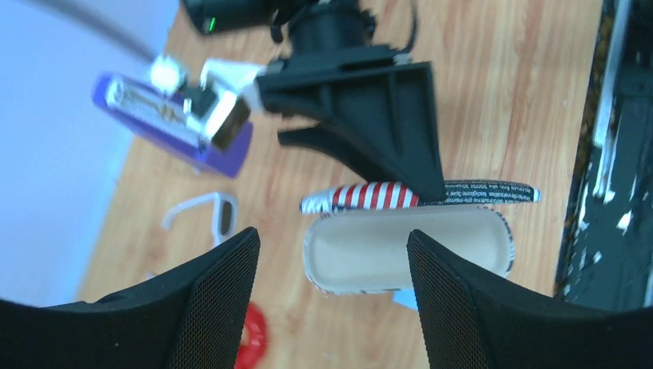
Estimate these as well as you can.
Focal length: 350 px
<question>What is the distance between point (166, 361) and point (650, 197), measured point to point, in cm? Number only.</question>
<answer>43.3</answer>
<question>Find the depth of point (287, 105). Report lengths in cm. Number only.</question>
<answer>19.2</answer>
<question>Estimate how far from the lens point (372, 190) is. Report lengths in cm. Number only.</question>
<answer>21.1</answer>
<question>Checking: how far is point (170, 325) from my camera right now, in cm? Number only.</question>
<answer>6.8</answer>
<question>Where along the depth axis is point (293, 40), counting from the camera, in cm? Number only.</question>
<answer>24.1</answer>
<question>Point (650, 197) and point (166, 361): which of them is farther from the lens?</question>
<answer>point (650, 197)</answer>
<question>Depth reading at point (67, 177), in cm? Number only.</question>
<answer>60.1</answer>
